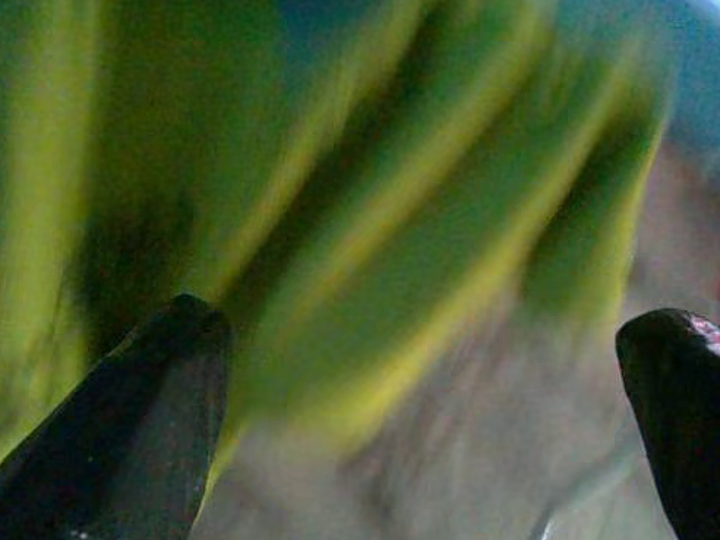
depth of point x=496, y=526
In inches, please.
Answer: about 35.0 inches
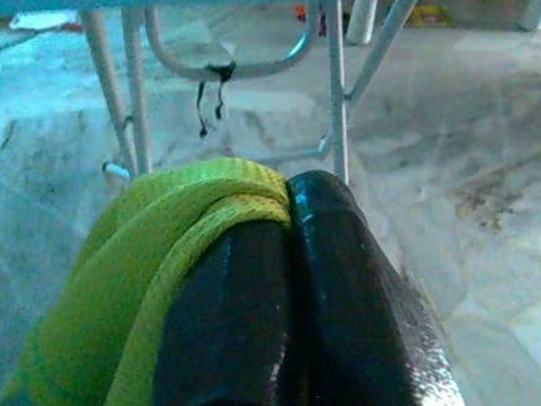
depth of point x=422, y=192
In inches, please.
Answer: about 46.2 inches
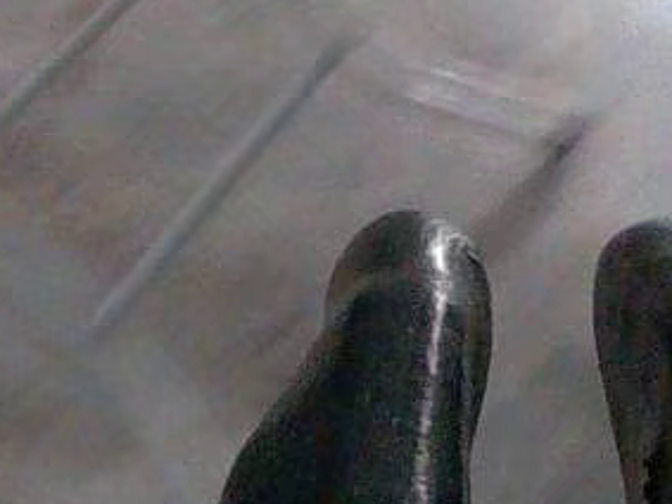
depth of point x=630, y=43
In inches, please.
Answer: about 37.0 inches
